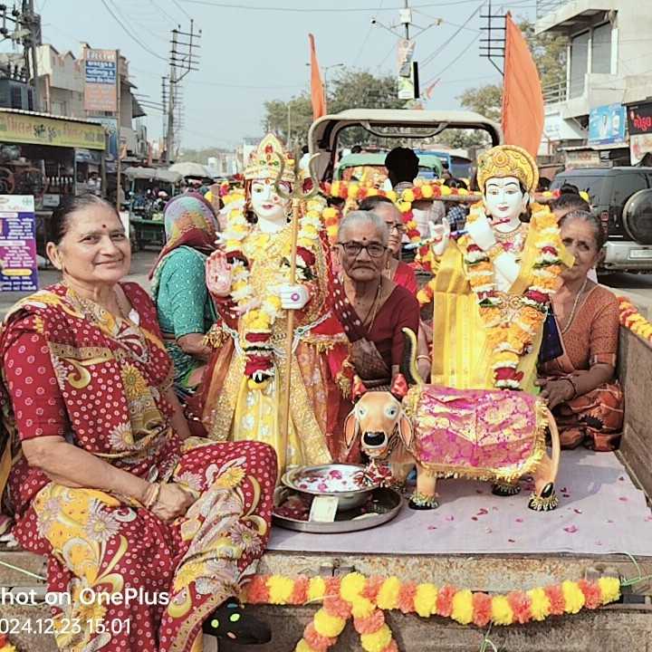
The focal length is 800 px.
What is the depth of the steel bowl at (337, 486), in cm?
318.6
